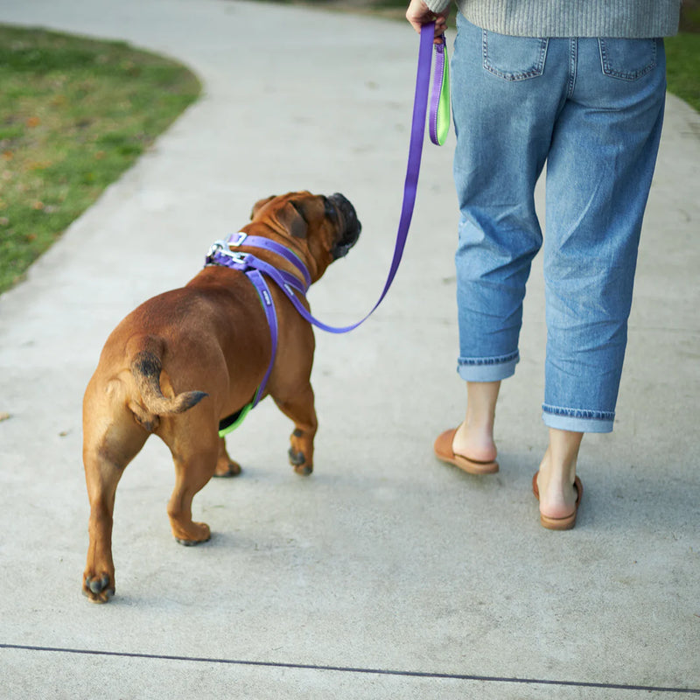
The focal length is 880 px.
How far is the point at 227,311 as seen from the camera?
2.71m

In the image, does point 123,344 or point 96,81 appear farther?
point 96,81

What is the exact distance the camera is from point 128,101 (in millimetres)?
8102

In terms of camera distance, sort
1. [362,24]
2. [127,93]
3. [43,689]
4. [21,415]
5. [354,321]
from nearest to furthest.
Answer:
[43,689]
[21,415]
[354,321]
[127,93]
[362,24]

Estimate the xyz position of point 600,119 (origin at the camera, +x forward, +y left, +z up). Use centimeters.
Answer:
(250, -71, 66)

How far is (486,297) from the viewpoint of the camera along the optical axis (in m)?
2.93

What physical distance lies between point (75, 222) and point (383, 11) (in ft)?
29.3

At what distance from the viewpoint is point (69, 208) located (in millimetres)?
5648

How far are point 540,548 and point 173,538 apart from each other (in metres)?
1.19

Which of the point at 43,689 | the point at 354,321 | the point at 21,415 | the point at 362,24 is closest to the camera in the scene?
the point at 43,689

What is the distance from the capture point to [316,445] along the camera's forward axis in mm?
3404

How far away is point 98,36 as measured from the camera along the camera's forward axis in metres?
10.9

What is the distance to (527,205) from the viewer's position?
109 inches

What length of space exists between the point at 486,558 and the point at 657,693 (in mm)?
672

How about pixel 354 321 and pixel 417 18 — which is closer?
pixel 417 18

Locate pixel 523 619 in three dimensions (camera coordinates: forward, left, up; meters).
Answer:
(2.54, -0.50, -0.78)

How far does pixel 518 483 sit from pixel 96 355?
1988 millimetres

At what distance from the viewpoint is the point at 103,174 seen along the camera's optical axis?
6195mm

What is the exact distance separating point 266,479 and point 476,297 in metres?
1.01

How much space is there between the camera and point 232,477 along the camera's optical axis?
320 centimetres

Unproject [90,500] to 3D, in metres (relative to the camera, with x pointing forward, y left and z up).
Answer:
(2.46, 0.73, -0.42)

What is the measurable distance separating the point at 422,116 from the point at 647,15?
679mm

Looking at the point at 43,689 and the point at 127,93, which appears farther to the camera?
the point at 127,93
